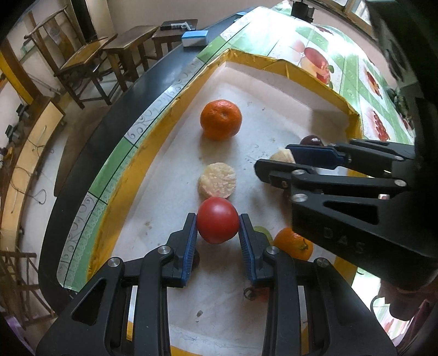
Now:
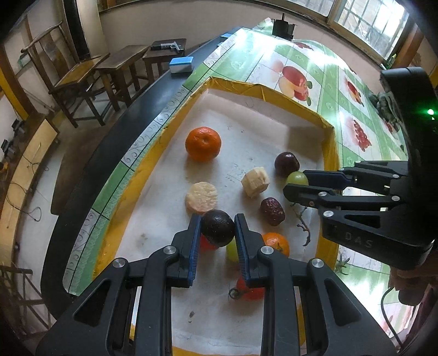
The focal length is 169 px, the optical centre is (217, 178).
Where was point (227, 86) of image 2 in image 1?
[247, 59]
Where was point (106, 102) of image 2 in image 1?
[114, 82]
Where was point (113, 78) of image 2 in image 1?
[121, 58]
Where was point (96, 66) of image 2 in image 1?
[103, 47]
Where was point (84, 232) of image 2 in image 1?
[80, 219]
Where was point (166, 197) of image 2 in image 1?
[175, 179]
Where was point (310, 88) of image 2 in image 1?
[332, 72]
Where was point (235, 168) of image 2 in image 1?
[255, 148]
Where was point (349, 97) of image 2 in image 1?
[368, 87]
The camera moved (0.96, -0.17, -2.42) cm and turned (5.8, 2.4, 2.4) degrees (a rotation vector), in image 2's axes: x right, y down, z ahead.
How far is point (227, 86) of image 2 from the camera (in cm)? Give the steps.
Match in image 1: (247, 59)
Lens distortion: too large to triangulate
Estimated depth ≈ 20.2 cm
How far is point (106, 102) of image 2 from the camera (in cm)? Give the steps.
Match in image 1: (114, 82)
Lens distortion: too large to triangulate
Estimated depth ≈ 121.0 cm
